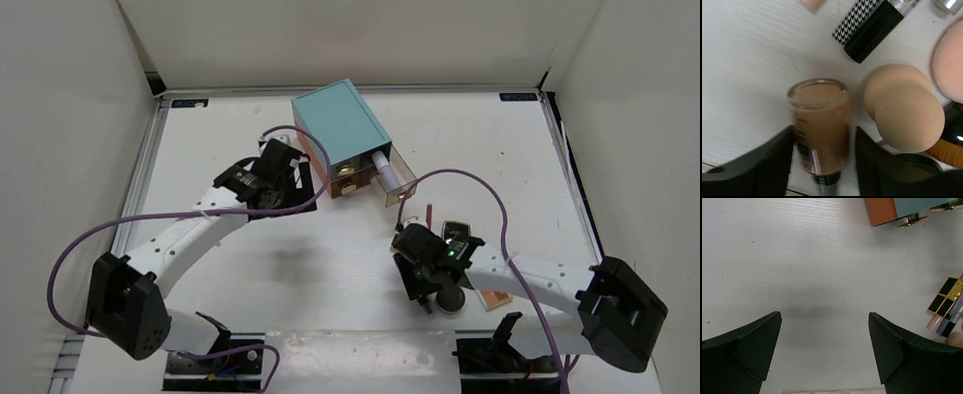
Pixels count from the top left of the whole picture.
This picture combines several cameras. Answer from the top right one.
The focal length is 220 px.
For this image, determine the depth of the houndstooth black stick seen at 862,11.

The range from the camera to the houndstooth black stick seen at 862,11 is 4.6 inches.

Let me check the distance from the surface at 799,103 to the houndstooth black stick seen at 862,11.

The straight-line distance between the surface at 799,103 and the houndstooth black stick seen at 862,11 is 2.3 inches.

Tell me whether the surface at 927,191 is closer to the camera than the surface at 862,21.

yep

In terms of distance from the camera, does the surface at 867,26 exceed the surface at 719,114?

nope

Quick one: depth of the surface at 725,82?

The surface at 725,82 sits 5.8 inches from the camera.

